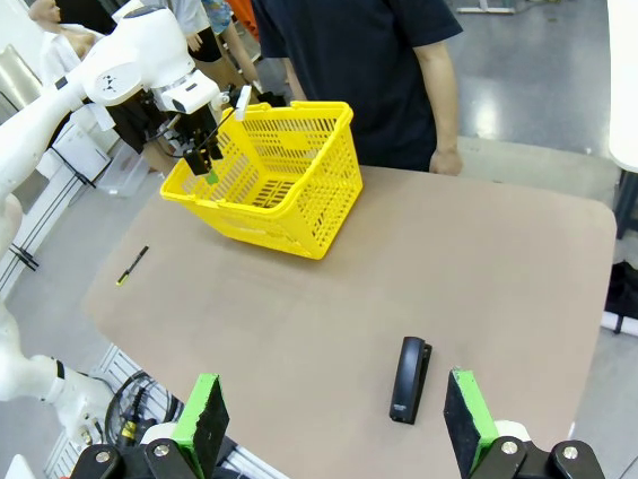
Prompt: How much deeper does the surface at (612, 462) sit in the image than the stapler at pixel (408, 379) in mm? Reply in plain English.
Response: The surface at (612, 462) is farther by 413 millimetres.

